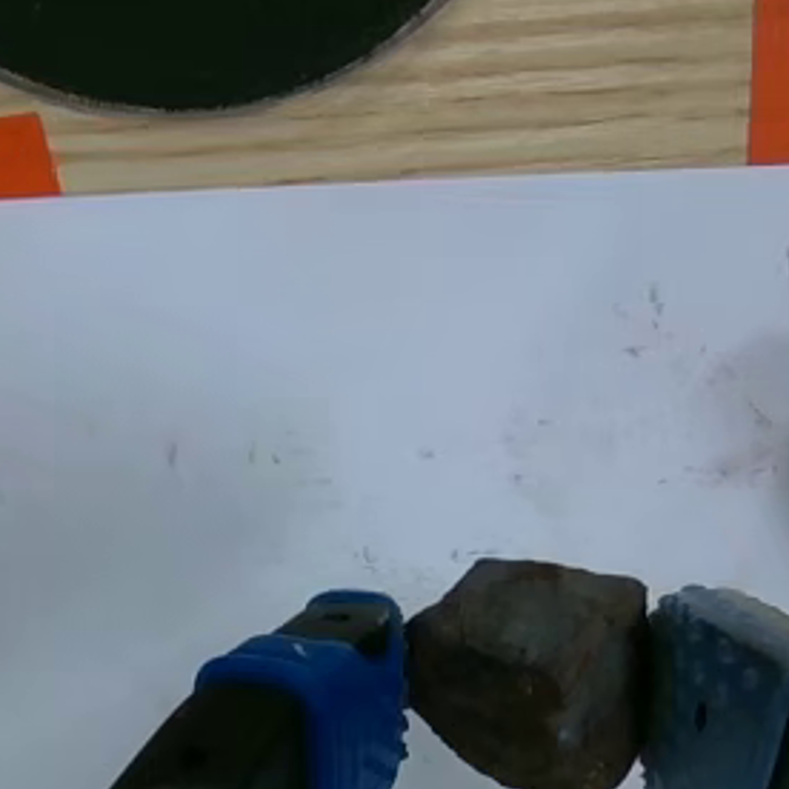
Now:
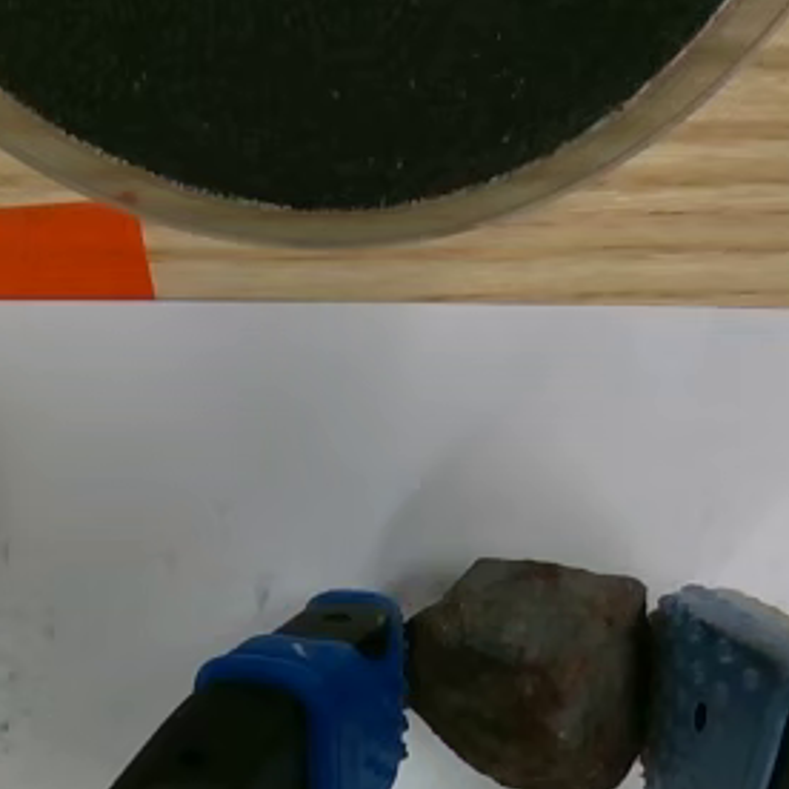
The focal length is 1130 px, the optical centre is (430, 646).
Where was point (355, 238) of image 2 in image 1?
[221, 133]
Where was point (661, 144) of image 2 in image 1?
[456, 44]
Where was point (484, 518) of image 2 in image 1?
[351, 370]
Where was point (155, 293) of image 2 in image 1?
[61, 189]
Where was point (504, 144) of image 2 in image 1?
[331, 48]
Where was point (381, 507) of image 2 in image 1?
[264, 365]
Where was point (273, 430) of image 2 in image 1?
[168, 303]
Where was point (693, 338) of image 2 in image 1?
[503, 203]
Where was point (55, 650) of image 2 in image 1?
out of view
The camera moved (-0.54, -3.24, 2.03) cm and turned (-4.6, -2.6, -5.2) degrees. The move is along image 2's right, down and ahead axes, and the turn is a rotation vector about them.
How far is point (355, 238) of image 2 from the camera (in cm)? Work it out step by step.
Match in image 1: (221, 133)
Lens distortion: small
Corrected for the turn = (221, 133) rotated by (4.6, 2.6, 5.2) degrees = (319, 8)
Parallax in y = 8 − 238 = -230 px
Pixels from centre = 8 − 646 = -638 px
Depth = (focal length × move down − pixels from centre × move ahead) ÷ parallax = (1130 × (-3.24) − (-638) × 2.03) ÷ (-230) = (-3661.2 − (-1295.14)) ÷ (-230) = -2366.06 ÷ (-230) = 10.3 cm
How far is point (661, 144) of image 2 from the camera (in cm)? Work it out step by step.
Match in image 1: (456, 44)
Lens distortion: too large to triangulate
Depth ≈ 10.0 cm
